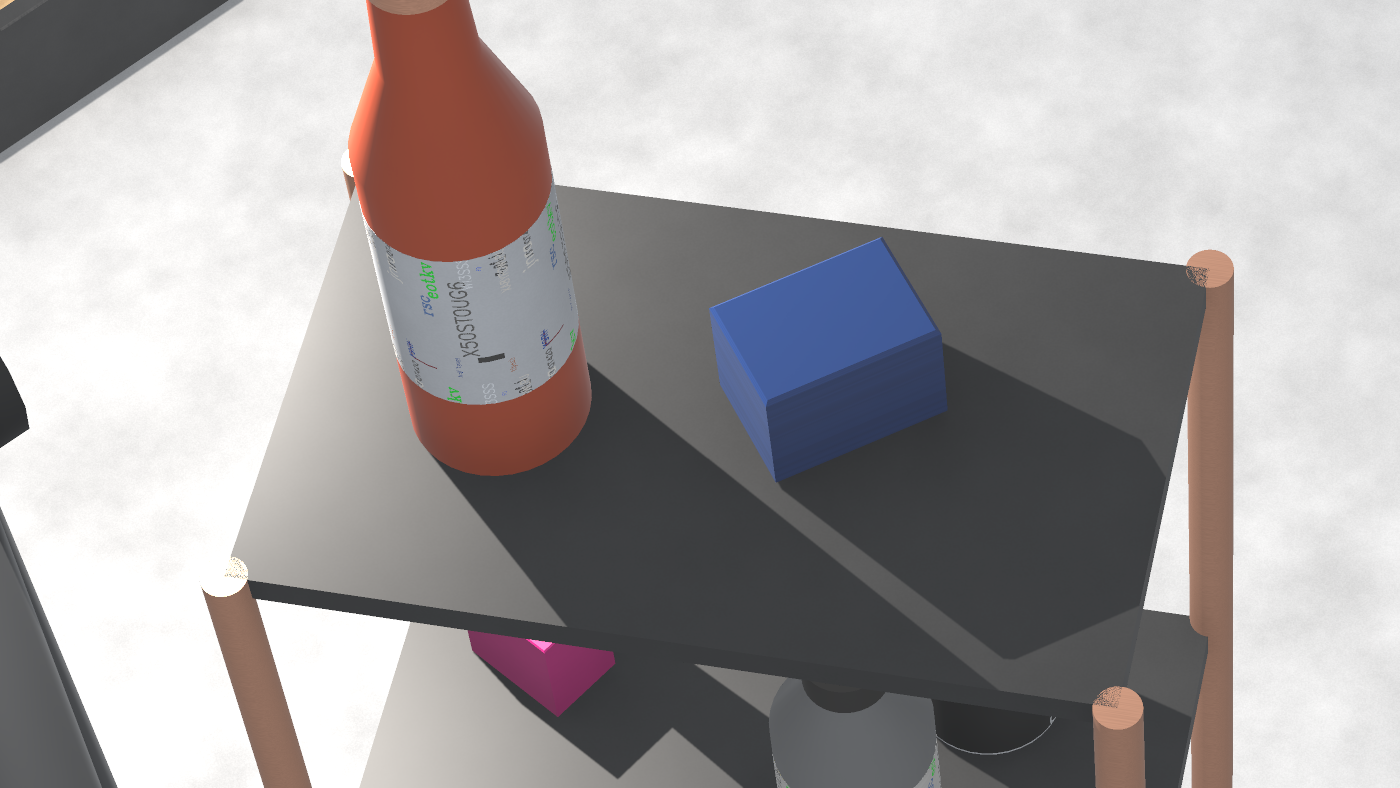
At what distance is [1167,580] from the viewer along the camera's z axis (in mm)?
2290

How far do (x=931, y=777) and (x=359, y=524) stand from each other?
8.90 inches

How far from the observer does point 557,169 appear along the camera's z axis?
97.13 inches

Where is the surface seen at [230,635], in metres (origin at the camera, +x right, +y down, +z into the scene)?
(-0.152, 0.078, 1.567)

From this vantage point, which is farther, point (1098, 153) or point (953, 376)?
point (1098, 153)

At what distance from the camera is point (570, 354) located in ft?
5.06

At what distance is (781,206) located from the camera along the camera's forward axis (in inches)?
96.08

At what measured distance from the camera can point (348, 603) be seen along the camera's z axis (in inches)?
60.98

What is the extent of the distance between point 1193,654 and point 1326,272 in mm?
665

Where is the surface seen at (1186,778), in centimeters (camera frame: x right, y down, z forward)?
(22.4, 17.7, 222.6)

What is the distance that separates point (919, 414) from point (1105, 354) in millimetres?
66

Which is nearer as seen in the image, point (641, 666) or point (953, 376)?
point (953, 376)

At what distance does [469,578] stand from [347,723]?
75.2 centimetres

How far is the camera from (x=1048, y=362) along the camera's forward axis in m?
1.57

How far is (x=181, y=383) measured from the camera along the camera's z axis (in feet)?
7.90

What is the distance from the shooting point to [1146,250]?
240.4 centimetres

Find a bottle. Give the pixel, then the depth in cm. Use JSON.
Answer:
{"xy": [852, 738], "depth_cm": 161.4}

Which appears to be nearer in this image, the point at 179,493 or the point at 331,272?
the point at 331,272
